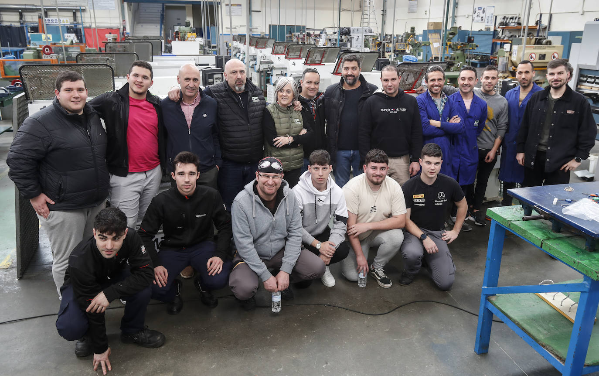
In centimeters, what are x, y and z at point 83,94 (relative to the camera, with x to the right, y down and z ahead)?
(-126, -54, 250)

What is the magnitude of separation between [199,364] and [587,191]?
7.68 feet

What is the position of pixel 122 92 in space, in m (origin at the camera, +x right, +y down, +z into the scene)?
(-1.18, -0.63, 2.84)

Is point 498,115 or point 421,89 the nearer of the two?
point 498,115

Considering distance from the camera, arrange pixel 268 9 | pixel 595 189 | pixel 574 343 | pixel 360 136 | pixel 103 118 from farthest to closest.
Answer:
pixel 268 9
pixel 360 136
pixel 103 118
pixel 595 189
pixel 574 343

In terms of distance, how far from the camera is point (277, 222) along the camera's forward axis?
2.84m

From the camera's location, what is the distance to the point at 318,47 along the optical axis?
6.48 metres

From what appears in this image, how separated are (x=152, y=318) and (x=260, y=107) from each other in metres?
1.71

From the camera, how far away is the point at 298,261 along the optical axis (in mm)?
2949

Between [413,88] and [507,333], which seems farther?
[413,88]

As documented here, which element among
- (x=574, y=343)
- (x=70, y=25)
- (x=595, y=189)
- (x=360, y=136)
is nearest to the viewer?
(x=574, y=343)

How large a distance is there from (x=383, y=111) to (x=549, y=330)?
6.63 ft

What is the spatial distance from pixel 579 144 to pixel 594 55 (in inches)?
160

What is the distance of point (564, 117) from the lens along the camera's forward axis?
137 inches

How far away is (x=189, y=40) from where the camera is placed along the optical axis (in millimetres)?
10594

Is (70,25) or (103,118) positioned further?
(70,25)

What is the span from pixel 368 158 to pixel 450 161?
1.14 meters

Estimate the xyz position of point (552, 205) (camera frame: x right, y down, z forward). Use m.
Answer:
(1.24, 0.08, 2.10)

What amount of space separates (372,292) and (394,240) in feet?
1.39

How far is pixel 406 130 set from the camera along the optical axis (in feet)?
11.8

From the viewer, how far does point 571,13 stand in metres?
12.9

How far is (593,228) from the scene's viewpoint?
1812mm

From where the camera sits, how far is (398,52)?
13.3m
